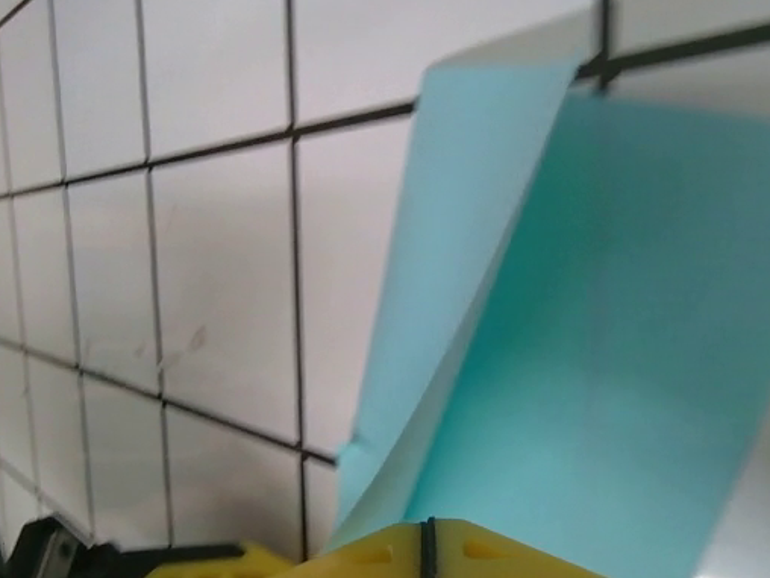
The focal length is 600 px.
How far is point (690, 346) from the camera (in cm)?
11.0
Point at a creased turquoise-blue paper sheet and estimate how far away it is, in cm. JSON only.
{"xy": [590, 310], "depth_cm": 12.3}
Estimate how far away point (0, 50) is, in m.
0.364
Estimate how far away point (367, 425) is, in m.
0.173
